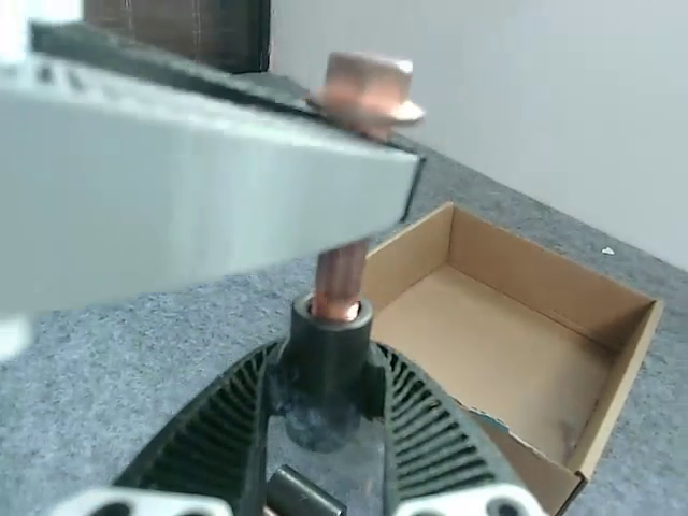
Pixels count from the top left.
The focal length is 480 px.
Relative to pixel (254, 230), the black sleeve at pixel (328, 356) is further back by 4cm.
Looking at pixel (606, 321) and pixel (506, 103), the one further back is pixel (506, 103).
The scene depth at pixel (95, 284) is 5cm.
Pixel (531, 233) has a depth from the camera of 44cm.
From the lens, pixel (224, 297) is about 33cm away.
